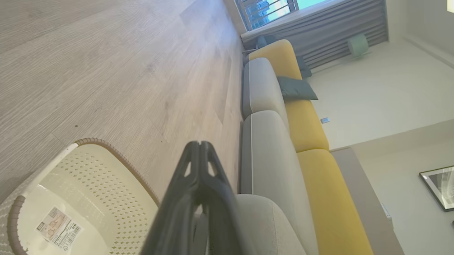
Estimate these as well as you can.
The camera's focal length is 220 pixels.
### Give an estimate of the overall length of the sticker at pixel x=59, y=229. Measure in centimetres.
approximately 8.2cm

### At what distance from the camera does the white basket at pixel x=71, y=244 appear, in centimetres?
approximately 46.3cm

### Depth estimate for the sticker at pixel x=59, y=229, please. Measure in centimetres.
approximately 45.3cm

